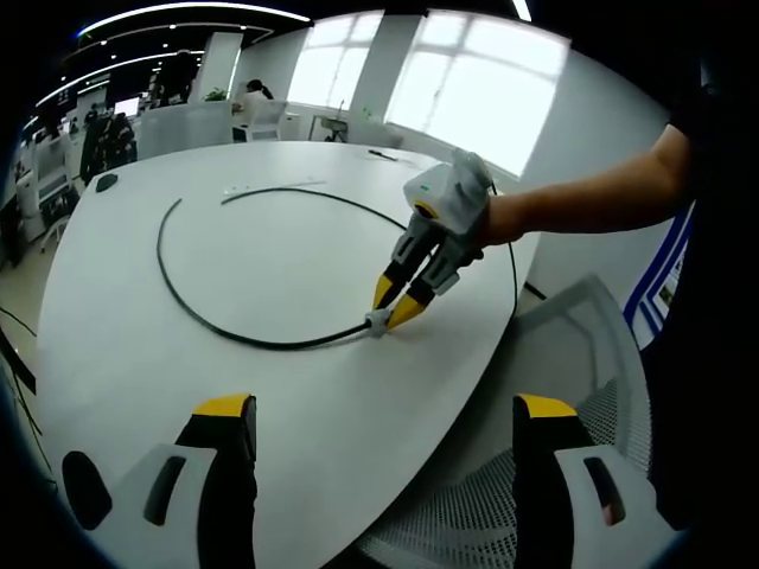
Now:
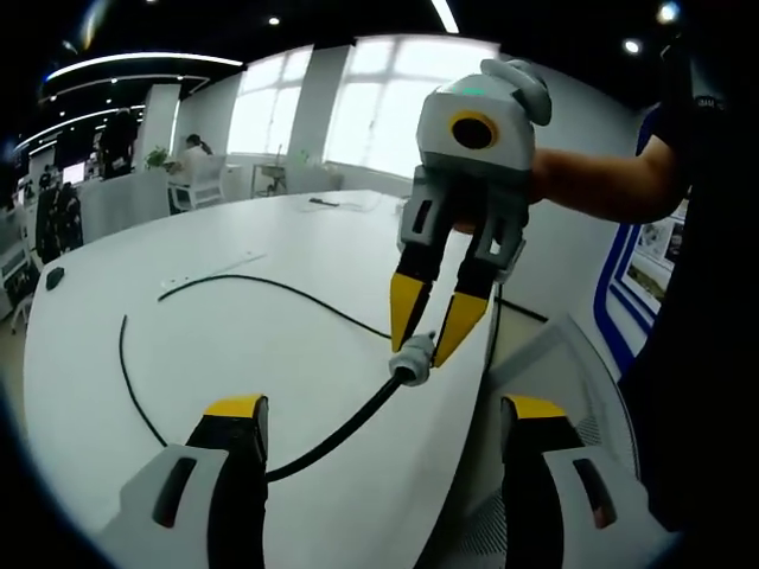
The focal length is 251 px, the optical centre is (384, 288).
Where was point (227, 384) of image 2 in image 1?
[275, 268]
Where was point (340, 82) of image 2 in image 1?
[410, 49]
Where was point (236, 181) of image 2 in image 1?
[294, 129]
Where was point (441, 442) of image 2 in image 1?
[466, 359]
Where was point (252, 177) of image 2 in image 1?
[310, 127]
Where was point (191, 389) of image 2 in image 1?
[238, 267]
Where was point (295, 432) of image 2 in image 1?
[333, 315]
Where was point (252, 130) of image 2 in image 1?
[314, 84]
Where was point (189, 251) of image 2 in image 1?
[250, 171]
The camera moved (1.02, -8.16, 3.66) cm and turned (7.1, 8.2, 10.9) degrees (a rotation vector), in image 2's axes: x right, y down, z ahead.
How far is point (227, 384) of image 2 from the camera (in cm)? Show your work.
Same point in image 1: (275, 268)
Lens distortion: too large to triangulate
Estimated depth ~ 26.3 cm
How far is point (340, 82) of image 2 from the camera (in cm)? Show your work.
Same point in image 1: (410, 49)
Lens distortion: too large to triangulate
Estimated depth ~ 228.2 cm
